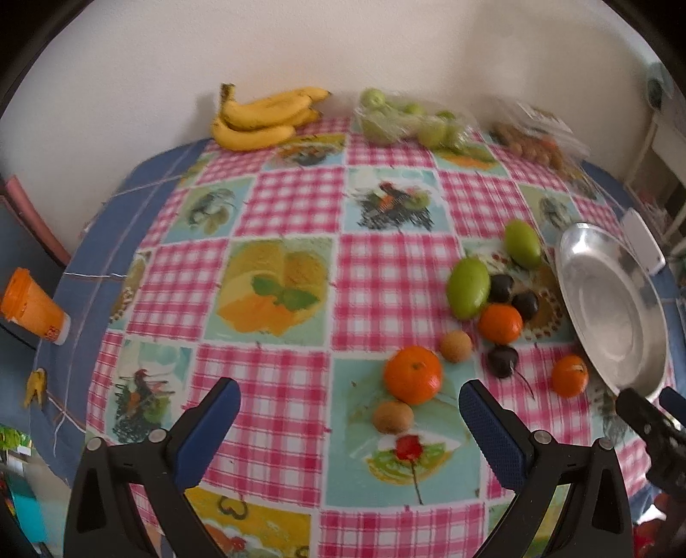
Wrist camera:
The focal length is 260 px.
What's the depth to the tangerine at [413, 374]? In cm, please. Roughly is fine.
16
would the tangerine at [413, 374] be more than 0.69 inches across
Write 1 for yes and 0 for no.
1
